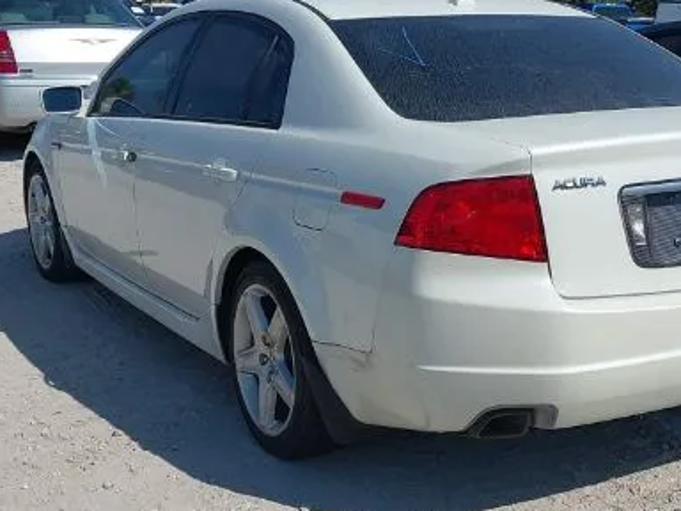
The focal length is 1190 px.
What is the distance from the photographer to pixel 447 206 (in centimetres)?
339

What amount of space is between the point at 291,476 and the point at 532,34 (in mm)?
1873

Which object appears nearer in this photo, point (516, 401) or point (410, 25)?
point (516, 401)

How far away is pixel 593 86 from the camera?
13.5 ft

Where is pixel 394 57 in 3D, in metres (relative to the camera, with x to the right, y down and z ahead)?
(0.19, -0.68, 4.11)

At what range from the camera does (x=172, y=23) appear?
5.33 m

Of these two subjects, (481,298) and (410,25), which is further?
(410,25)

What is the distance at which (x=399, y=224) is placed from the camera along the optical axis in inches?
136

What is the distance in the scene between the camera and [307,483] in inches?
160

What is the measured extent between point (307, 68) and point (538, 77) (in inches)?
31.6

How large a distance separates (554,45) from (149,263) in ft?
6.35

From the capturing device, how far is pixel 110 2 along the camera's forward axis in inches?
471

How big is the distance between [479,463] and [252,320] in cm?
96

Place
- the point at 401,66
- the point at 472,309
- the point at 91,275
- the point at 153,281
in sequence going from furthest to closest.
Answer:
the point at 91,275 → the point at 153,281 → the point at 401,66 → the point at 472,309

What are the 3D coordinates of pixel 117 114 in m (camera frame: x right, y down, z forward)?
(-1.00, -0.64, 5.55)

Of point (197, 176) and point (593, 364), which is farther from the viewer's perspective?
point (197, 176)

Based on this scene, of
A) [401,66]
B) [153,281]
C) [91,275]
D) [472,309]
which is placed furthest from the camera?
[91,275]

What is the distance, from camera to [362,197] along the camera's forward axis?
141 inches

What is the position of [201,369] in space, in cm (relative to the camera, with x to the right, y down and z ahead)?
(-60, 50, 528)

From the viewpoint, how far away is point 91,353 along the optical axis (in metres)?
5.56

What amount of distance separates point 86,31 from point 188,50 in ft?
20.6

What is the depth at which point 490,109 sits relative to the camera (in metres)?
3.83

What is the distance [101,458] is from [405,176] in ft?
5.53
